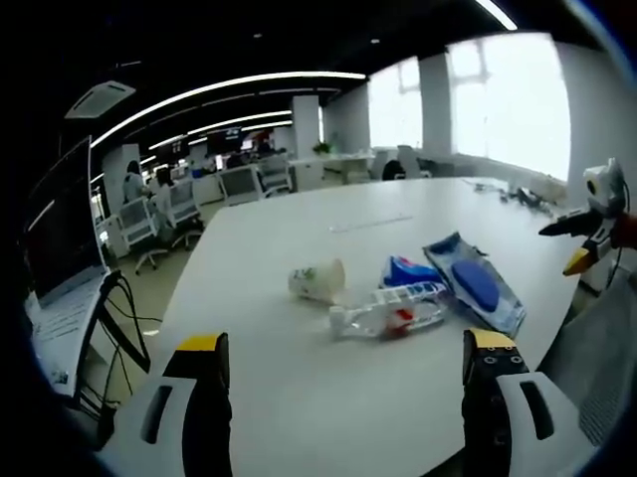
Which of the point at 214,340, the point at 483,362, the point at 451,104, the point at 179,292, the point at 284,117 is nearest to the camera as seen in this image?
the point at 483,362

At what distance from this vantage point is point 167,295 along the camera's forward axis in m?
1.47

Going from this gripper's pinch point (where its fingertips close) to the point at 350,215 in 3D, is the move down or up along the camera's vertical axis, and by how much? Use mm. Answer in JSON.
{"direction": "up", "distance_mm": 157}

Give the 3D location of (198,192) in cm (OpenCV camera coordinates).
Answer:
(-342.1, -127.8, 411.9)

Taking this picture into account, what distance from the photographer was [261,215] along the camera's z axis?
0.82 m

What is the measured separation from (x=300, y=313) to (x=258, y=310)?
0.256 ft

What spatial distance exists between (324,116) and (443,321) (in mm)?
7174

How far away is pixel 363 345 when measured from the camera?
0.27 m

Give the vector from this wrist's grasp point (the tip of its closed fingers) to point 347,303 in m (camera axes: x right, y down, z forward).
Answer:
(0.014, 0.048, 0.225)

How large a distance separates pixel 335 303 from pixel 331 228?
340mm

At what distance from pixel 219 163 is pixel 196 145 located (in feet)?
9.96

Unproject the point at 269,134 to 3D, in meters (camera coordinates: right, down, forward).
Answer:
(-2.105, -3.254, 5.332)

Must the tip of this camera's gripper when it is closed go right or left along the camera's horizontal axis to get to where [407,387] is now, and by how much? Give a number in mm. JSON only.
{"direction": "right", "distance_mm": 83}

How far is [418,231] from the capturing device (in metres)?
0.59

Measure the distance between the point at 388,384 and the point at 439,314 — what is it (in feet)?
0.46

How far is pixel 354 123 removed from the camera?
4.72m

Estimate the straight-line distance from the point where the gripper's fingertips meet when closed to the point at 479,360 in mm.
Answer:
85

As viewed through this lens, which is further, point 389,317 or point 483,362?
point 389,317

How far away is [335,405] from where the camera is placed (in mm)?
190

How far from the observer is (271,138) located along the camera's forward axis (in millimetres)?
5384

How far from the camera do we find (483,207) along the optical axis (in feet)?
2.58

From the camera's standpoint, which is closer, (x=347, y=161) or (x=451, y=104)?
(x=451, y=104)

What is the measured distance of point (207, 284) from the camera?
408 millimetres

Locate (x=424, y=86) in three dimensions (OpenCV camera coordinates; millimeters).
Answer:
(1344, -2552, 2491)

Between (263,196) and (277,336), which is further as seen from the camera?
(263,196)

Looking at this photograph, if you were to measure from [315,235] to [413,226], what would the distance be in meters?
0.30

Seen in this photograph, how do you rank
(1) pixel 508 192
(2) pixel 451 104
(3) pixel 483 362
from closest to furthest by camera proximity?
1. (3) pixel 483 362
2. (1) pixel 508 192
3. (2) pixel 451 104
